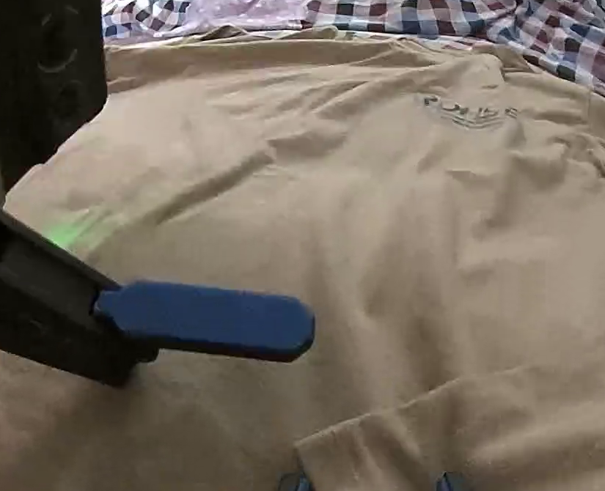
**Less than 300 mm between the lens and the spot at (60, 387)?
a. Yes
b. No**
a.

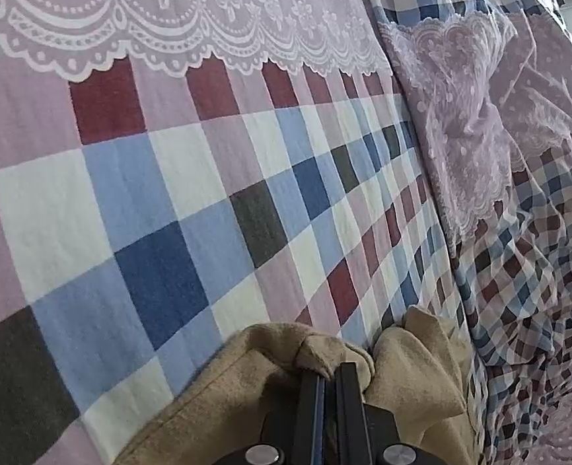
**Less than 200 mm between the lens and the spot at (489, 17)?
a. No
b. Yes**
a.

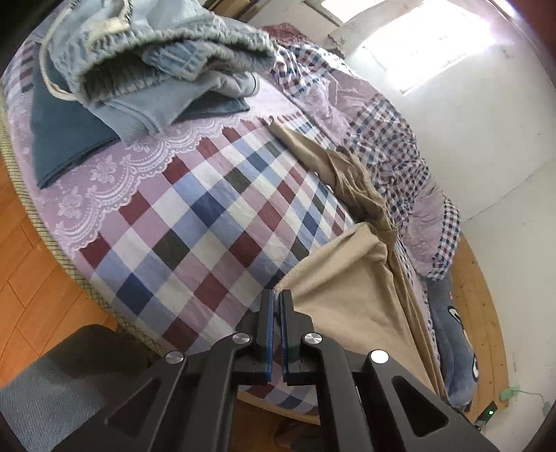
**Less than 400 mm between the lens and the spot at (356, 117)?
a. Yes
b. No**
b.

